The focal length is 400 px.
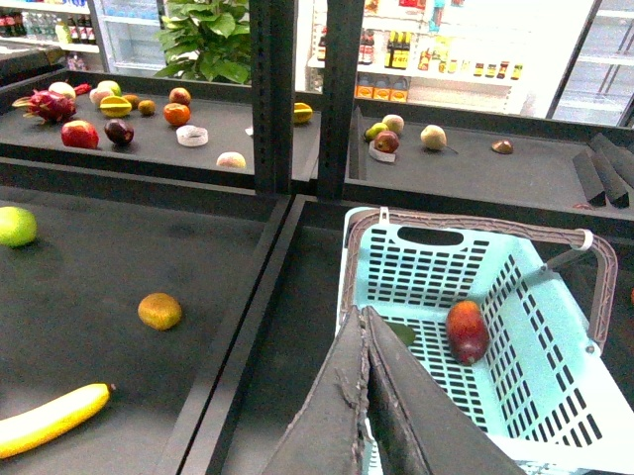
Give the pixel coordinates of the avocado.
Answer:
(402, 333)

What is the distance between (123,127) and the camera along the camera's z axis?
1.227 m

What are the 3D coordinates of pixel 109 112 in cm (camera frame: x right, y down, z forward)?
(-75.4, -47.6, 142.8)

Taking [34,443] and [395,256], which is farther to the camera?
[395,256]

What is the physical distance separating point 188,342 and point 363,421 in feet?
2.068

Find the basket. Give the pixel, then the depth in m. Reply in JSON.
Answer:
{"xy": [555, 375], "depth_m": 0.477}

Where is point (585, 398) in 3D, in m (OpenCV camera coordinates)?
(0.292, 0.168, 0.424)

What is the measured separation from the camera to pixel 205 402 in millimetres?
491

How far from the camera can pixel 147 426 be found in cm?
52.4

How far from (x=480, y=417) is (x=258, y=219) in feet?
2.029

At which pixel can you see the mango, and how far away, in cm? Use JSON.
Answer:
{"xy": [466, 332], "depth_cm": 63.3}

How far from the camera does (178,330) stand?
663 mm

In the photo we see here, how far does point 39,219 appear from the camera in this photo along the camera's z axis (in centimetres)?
91.4

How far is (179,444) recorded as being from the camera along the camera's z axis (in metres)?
0.445

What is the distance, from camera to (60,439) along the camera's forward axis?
0.502 metres

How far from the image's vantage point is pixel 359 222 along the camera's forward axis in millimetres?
442

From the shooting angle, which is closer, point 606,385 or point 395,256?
point 606,385

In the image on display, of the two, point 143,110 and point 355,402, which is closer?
point 355,402

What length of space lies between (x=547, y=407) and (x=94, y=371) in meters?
0.625

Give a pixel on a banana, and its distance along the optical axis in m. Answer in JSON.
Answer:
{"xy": [49, 422], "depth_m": 0.494}

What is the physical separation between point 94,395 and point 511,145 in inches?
60.22
